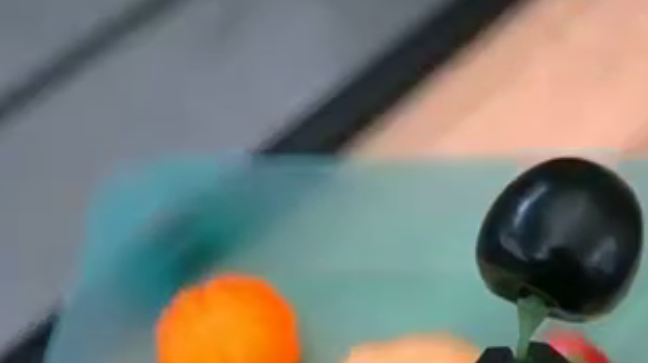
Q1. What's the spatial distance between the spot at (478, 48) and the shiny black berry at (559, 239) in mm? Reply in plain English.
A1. About 267 mm apart.

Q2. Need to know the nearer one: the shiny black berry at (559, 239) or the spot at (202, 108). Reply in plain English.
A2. Pretty sure it's the shiny black berry at (559, 239).

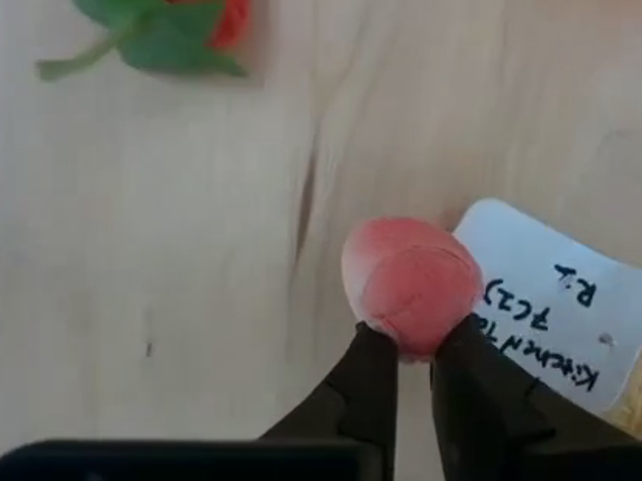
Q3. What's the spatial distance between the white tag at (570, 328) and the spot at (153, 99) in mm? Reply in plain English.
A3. About 93 mm apart.

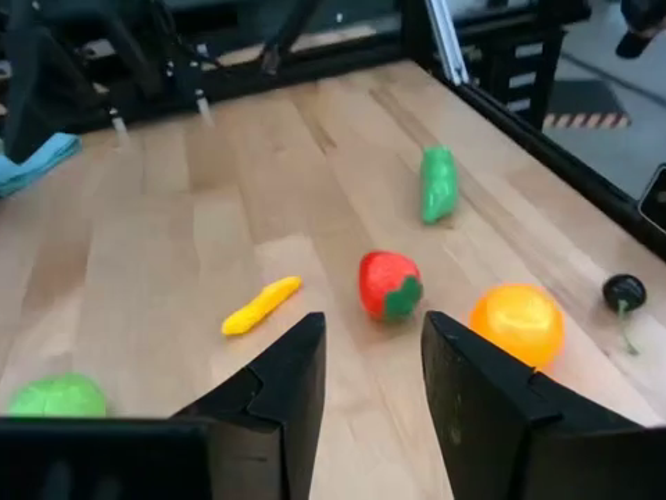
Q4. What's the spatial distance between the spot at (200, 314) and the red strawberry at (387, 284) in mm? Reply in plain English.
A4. About 141 mm apart.

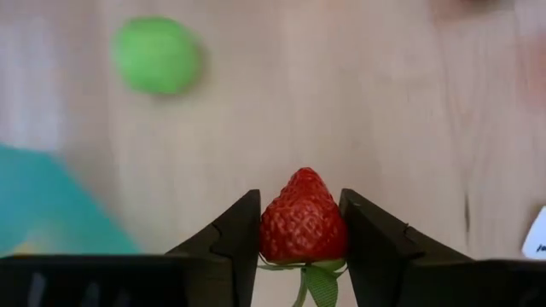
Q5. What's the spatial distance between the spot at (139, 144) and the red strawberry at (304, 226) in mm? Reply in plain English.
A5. About 158 mm apart.

